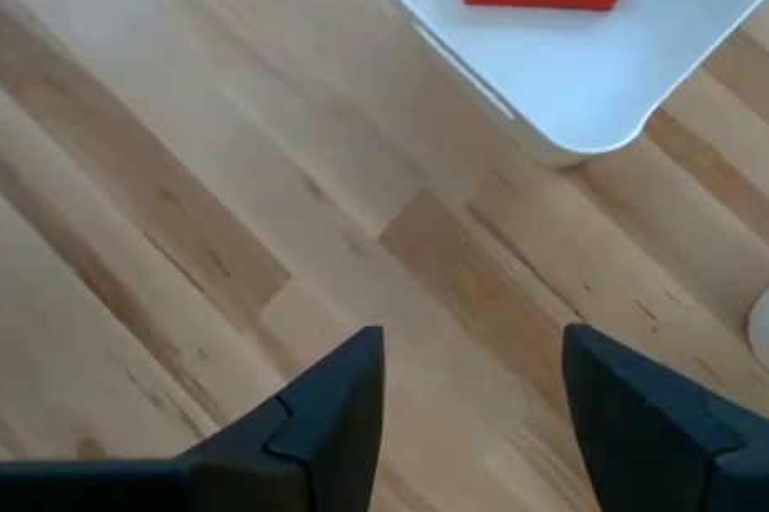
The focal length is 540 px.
In gripper coordinates, the offset from the fingertips to the red bin at pixel (602, 67) is 8 cm right, 5 cm up and 20 cm forward.
